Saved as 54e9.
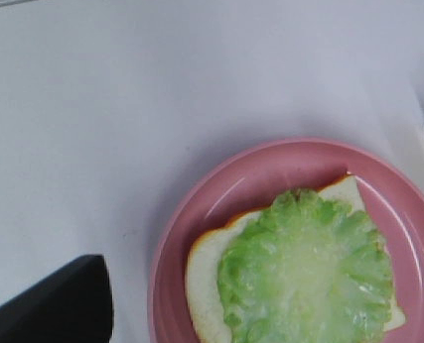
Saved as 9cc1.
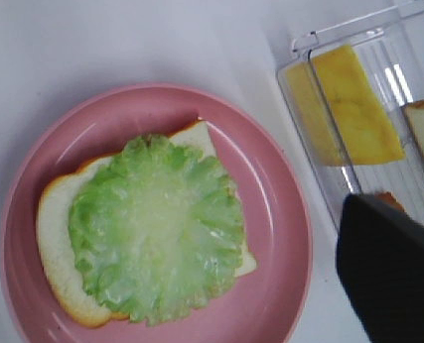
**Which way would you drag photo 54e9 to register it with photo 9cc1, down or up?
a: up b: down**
a: up

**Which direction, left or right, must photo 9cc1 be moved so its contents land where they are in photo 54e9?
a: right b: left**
a: right

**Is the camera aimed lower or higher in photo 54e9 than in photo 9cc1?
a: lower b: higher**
b: higher

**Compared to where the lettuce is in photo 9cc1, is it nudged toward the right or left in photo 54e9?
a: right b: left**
a: right

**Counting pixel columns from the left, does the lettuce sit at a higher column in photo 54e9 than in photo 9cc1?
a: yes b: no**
a: yes

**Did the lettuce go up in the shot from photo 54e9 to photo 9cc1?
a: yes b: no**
a: yes

